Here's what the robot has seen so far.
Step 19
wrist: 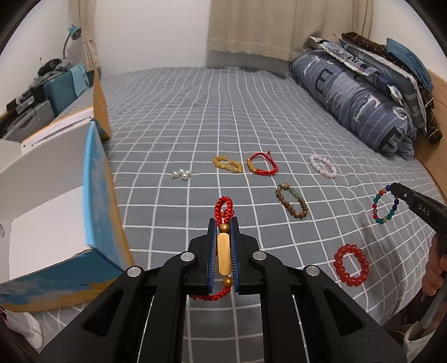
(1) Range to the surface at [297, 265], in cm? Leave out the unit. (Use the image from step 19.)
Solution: 19.3
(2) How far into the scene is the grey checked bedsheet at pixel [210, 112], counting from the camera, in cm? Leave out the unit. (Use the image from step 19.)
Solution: 54.1
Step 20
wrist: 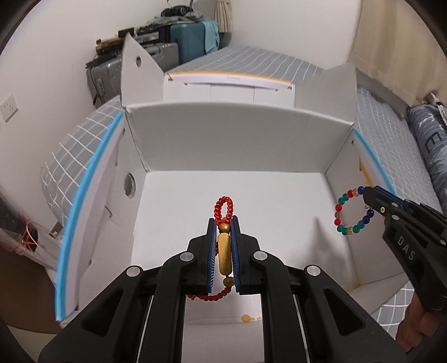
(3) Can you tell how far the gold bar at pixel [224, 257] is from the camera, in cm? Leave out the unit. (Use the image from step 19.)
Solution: 9.8
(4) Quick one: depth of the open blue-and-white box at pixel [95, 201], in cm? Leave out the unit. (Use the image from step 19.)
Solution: 12.9
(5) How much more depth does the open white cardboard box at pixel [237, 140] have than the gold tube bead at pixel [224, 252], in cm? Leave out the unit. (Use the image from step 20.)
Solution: 12.5
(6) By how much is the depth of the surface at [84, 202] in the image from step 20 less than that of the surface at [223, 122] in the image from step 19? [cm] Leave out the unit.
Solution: 38.3
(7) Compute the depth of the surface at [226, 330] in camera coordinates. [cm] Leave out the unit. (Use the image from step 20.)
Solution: 14.1
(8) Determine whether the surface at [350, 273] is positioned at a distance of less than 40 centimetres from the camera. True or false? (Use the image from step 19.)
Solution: True.
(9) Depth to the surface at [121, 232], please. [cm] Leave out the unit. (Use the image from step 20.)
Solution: 16.9
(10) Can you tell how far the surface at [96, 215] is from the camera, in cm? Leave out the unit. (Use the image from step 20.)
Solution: 12.0
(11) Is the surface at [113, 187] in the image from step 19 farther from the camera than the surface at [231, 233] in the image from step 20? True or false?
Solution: True.
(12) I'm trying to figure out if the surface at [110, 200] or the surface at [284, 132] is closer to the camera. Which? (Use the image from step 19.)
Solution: surface at [110, 200]
